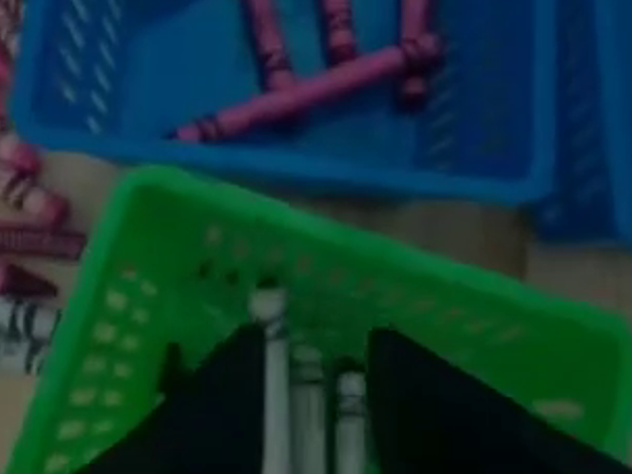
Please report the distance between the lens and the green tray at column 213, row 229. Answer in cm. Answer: 14.5 centimeters
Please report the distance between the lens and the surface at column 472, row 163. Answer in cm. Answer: 17.0 centimeters
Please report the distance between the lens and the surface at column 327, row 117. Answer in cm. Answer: 19.6 centimeters
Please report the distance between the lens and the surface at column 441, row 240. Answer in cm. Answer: 19.9 centimeters
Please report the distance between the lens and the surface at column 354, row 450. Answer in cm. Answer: 17.3 centimeters
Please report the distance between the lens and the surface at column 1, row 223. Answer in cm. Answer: 17.6 centimeters
